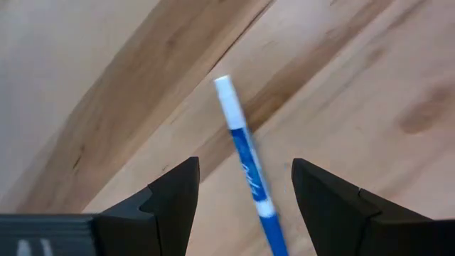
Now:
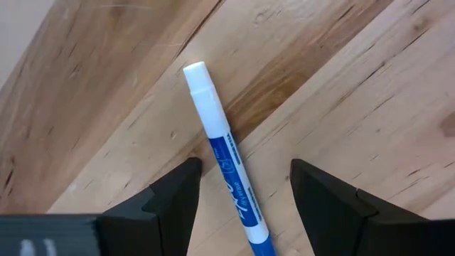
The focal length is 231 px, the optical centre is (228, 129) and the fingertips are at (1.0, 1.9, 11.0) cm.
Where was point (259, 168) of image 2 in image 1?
[268, 153]
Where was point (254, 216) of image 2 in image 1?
[264, 193]
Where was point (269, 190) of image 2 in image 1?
[274, 171]
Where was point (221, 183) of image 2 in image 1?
[239, 163]
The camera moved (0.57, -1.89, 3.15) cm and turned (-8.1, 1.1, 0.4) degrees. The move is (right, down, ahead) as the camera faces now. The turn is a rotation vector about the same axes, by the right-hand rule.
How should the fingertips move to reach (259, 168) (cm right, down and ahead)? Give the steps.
In image 1: (268, 153)
Lens distortion: small
Corrected for the turn = (268, 153) rotated by (8.1, -1.1, -0.4) degrees = (263, 120)
Disparity in y = 120 - 168 = -48 px
Pixels from centre = 120 - 129 = -9 px
Depth = (focal length * move down - pixels from centre * move ahead) / disparity = (231 * (-1.89) - (-9) * 3.15) / (-48) = (-436.59 - (-28.35)) / (-48) = -408.24 / (-48) = 8.5 cm
Right of the camera = (x - centre x) * depth / focal length = (259 - 228) * 8.5 / 231 = 1.1 cm
Down from the camera = (y - centre y) * depth / focal length = (168 - 129) * 8.5 / 231 = 1.4 cm
From the fingertips = (right, down, depth) - fingertips = (1.1, 1.4, 8.5) - (1.0, 1.9, 11.0) = (0.1, -0.5, -2.5) cm
Would closing now pinch that exact spot? maybe
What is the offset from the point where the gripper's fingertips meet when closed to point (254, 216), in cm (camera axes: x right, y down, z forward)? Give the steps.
In image 1: (264, 193)
Lens distortion: small
Corrected for the turn = (264, 193) rotated by (8.1, -1.1, -0.4) degrees = (259, 159)
Disparity in y = 159 - 216 = -57 px
Pixels from centre = 159 - 129 = 30 px
Depth = (focal length * move down - pixels from centre * move ahead) / disparity = (231 * (-1.89) - 30 * 3.15) / (-57) = (-436.59 - 94.5) / (-57) = -531.09 / (-57) = 9.3 cm
Right of the camera = (x - centre x) * depth / focal length = (254 - 228) * 9.3 / 231 = 1.0 cm
Down from the camera = (y - centre y) * depth / focal length = (216 - 129) * 9.3 / 231 = 3.5 cm
From the fingertips = (right, down, depth) - fingertips = (1.0, 3.5, 9.3) - (1.0, 1.9, 11.0) = (0.0, 1.6, -1.7) cm
Would closing now pinch that exact spot? yes
